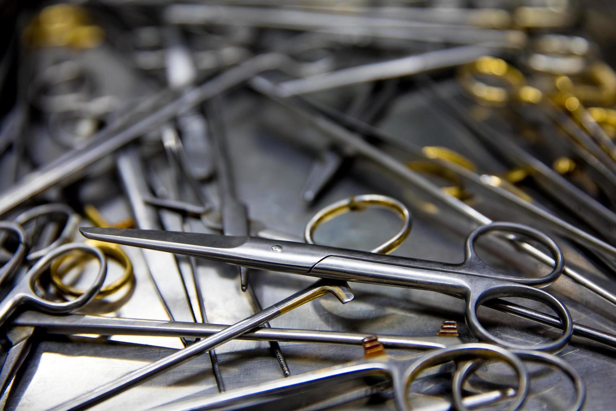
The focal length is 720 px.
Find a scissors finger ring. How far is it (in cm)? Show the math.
Pixel: (363, 205)
Endpoints: (313, 216), (410, 220)
Size in the image = √((410 − 313)² + (220 − 216)²) = 97 px
Actual size ≈ 3.0 cm
Distance from the camera = focal length × actual size / size in the image = 720 × 3.0 / 97 = 22.3 cm
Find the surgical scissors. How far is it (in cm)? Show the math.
Pixel: (373, 266)
Endpoints: (81, 230), (565, 307)
Size in the image = √((565 − 81)² + (307 − 230)²) = 490 px
Actual size ≈ 13.5 cm
Distance from the camera = focal length × actual size / size in the image = 720 × 13.5 / 490 = 19.8 cm
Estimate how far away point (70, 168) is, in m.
0.252
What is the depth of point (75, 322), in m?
0.202
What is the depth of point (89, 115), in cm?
28.3
